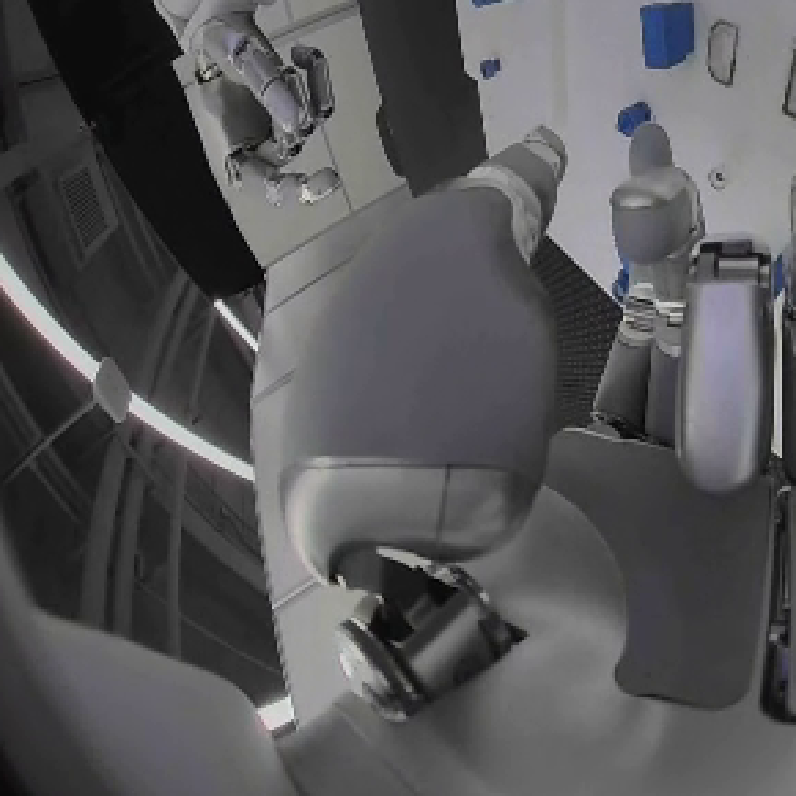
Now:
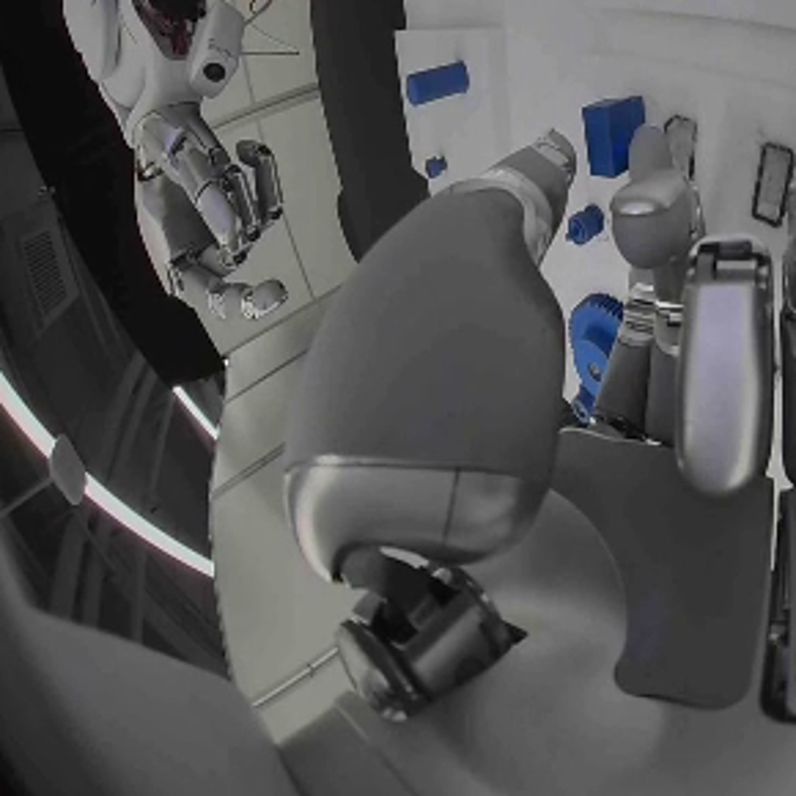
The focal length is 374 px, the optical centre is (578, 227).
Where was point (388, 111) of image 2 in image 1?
[442, 16]
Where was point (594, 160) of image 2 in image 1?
[649, 54]
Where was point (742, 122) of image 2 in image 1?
[778, 30]
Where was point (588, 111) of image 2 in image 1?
[645, 11]
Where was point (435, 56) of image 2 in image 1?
out of view
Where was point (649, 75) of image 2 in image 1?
out of view
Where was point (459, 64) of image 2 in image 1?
out of view
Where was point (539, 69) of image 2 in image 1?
out of view
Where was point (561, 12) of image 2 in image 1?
out of view
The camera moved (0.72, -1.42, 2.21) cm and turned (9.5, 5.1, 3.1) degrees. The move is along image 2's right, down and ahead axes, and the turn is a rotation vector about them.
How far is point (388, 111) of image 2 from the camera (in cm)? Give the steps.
Match in image 1: (442, 16)
Lens distortion: too large to triangulate
Depth by eye ≈ 39.2 cm
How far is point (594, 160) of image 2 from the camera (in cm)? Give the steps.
Match in image 1: (649, 54)
Lens distortion: too large to triangulate
Depth by eye ≈ 12.8 cm
